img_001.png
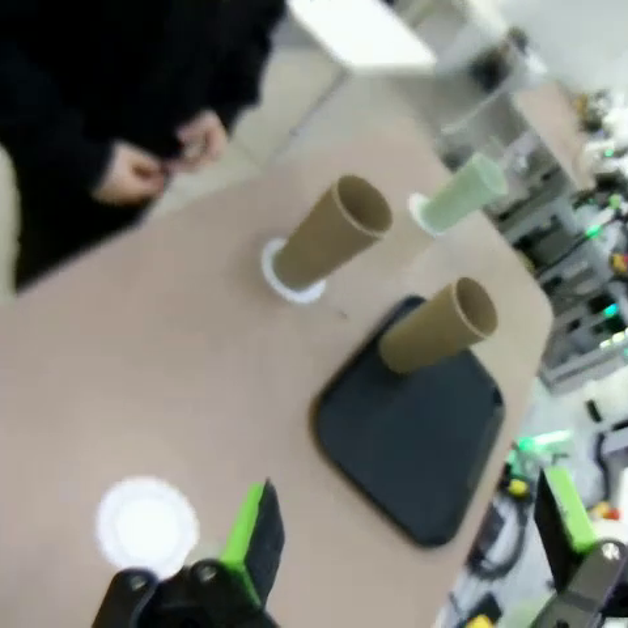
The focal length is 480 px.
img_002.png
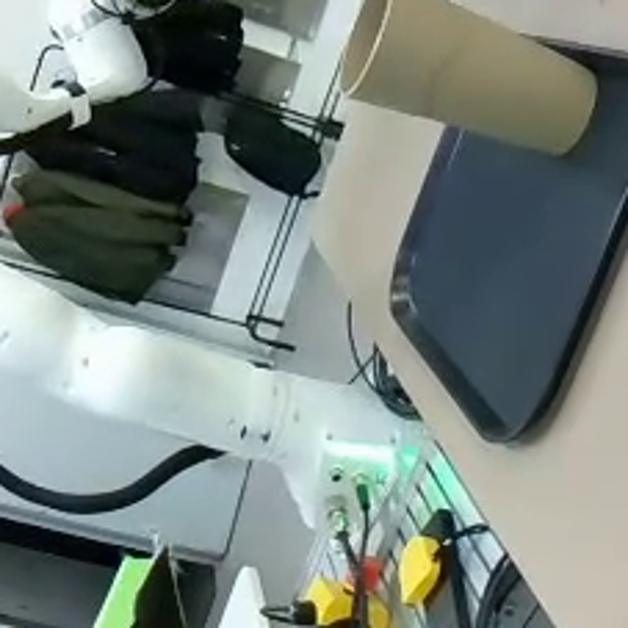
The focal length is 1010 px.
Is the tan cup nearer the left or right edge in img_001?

right

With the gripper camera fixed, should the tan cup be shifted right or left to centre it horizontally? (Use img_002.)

left

